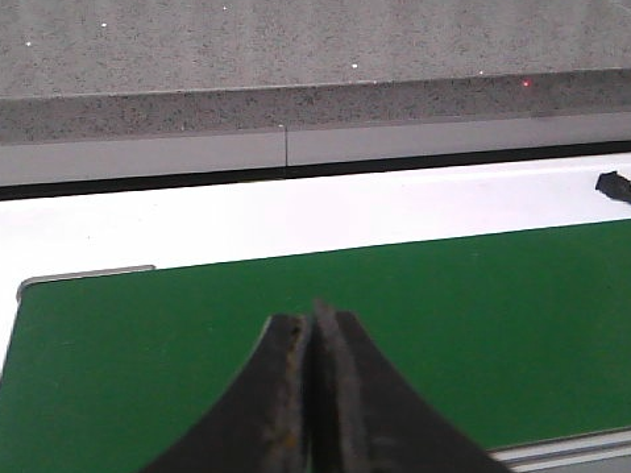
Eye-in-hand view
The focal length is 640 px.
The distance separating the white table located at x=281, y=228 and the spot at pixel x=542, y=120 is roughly 0.275 metres.
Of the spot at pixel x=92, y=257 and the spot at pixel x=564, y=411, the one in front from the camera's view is the spot at pixel x=564, y=411.
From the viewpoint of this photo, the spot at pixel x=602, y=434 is 0.314 metres away.
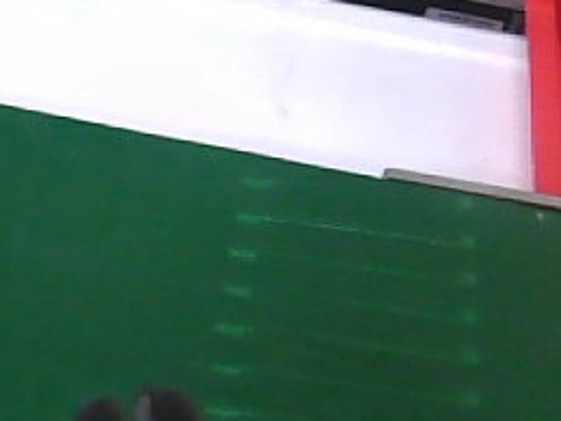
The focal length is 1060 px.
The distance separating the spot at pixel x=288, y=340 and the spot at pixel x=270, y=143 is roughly 0.160 metres.
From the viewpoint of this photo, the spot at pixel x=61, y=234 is 0.339 metres away.
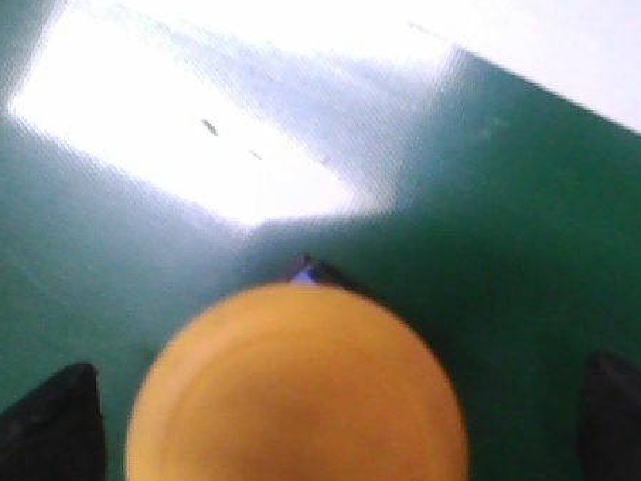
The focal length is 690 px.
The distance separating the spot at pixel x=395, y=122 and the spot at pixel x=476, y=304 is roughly 0.043 metres.
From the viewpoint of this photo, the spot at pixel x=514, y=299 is 0.150 metres away.
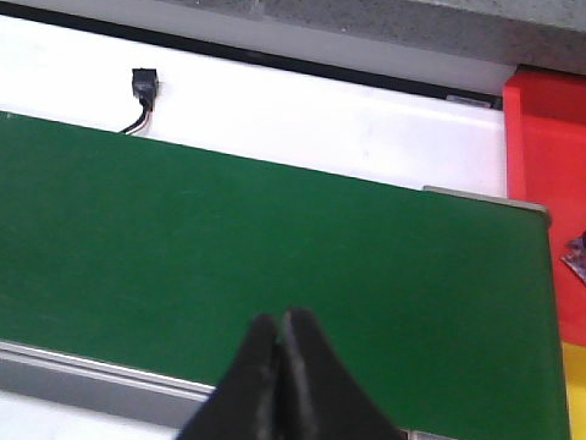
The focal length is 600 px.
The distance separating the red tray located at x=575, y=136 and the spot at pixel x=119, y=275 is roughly 0.396 metres.
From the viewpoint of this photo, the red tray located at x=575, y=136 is 0.513 metres away.
